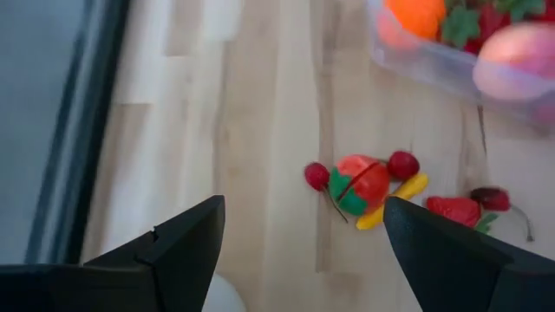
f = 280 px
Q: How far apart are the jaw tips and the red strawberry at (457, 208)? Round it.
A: Approx. 14 centimeters.
